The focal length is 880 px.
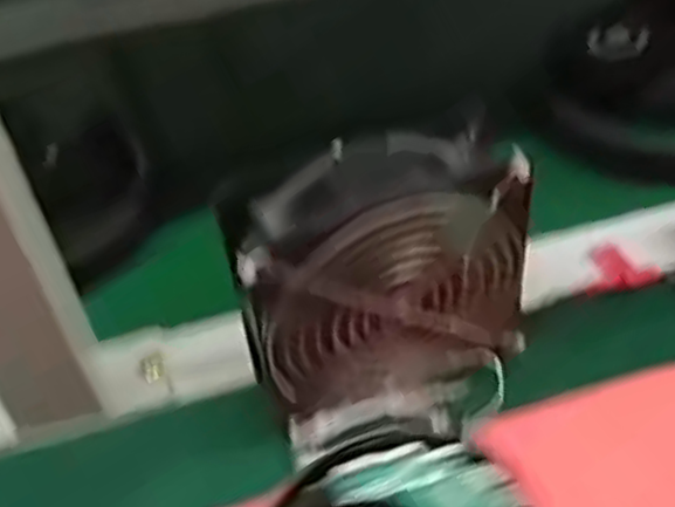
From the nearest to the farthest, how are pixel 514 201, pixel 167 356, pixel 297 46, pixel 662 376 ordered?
pixel 514 201 < pixel 662 376 < pixel 167 356 < pixel 297 46

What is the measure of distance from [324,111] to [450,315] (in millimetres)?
654

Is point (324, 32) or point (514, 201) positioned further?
point (324, 32)

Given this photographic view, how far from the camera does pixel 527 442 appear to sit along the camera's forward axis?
372mm

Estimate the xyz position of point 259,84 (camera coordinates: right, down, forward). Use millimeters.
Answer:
(-91, -195, 1007)

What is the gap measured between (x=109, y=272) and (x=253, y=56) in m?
0.517

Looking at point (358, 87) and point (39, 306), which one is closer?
point (39, 306)

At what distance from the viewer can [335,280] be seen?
336 millimetres

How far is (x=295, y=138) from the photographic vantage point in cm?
103.2

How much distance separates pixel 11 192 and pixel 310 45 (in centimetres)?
67.0

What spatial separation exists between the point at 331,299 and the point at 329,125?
2.252ft

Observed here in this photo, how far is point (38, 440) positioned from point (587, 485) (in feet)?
0.791

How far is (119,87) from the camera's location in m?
1.040

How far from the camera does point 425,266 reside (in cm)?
35.4

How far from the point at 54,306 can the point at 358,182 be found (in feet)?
0.448

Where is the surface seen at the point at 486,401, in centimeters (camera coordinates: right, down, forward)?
(6.7, 6.6, 39.6)

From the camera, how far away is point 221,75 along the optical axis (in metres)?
1.007

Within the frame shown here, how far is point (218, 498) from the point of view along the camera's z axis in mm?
416

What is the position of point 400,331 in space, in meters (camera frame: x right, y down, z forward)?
(0.027, 0.033, 0.370)

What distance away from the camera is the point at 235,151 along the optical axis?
1.051 m

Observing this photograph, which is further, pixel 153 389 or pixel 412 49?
pixel 412 49

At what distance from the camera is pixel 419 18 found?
899 millimetres

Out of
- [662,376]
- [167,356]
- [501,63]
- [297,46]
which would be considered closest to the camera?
[662,376]
